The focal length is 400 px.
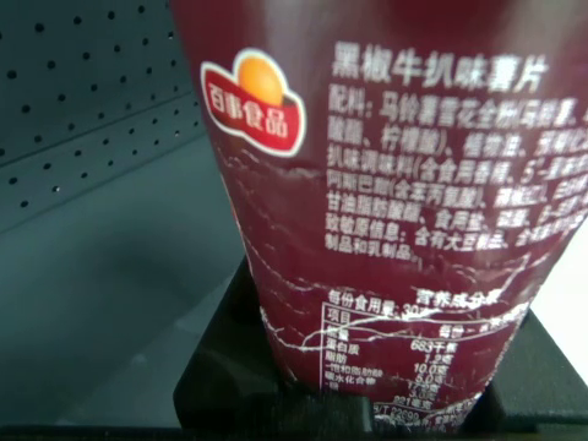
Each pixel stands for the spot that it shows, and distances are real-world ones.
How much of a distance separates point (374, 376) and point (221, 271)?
28.2 cm

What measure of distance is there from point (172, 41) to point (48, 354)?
0.264 meters

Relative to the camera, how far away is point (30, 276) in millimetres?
305

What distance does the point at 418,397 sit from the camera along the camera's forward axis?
65 millimetres

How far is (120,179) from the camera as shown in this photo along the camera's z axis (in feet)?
1.269

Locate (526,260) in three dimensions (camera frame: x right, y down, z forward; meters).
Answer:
(0.029, 0.005, 0.048)

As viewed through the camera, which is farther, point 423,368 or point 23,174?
point 23,174

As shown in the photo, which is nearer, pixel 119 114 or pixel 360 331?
pixel 360 331

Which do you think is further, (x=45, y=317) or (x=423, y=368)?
(x=45, y=317)

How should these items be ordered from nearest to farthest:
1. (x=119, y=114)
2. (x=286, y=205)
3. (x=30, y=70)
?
(x=286, y=205)
(x=30, y=70)
(x=119, y=114)

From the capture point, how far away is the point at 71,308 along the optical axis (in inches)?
11.58

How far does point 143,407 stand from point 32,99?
218 millimetres

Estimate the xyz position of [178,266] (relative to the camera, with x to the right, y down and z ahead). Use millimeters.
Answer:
(-91, 37, 333)

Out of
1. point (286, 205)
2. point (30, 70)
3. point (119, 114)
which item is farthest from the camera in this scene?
point (119, 114)

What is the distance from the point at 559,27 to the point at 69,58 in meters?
0.333

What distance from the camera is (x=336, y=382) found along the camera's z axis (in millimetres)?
67

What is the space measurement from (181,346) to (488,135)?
0.283 meters

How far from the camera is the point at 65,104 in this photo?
312mm

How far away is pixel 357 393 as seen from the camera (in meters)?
0.068

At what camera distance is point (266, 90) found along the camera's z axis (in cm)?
4.4

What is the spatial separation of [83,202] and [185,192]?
0.276 feet

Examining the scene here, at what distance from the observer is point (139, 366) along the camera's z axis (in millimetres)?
272

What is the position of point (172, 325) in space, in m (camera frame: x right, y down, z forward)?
(-0.086, 0.075, 0.297)
